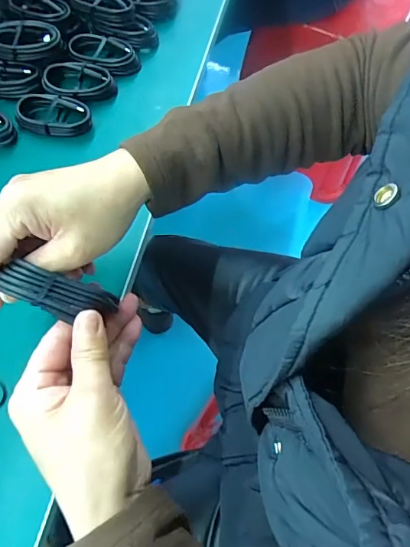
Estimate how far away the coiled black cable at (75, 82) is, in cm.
43.2
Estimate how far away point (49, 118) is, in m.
0.41
